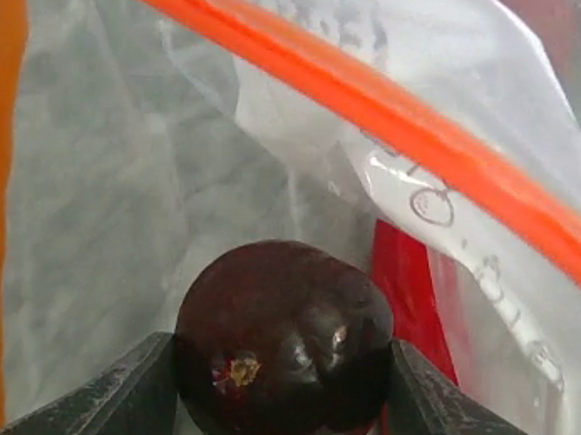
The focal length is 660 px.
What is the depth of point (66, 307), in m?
0.154
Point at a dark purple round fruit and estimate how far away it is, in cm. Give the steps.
Position in the image: (285, 327)
Edges: (181, 305), (382, 405)
Size in the image = √((382 − 181)² + (405 − 305)²) = 225 px
True size ≈ 5.0 cm
Depth = focal length × true size / size in the image = 660 × 5.0 / 225 = 14.7 cm
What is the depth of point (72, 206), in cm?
16.1
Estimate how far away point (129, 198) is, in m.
0.169
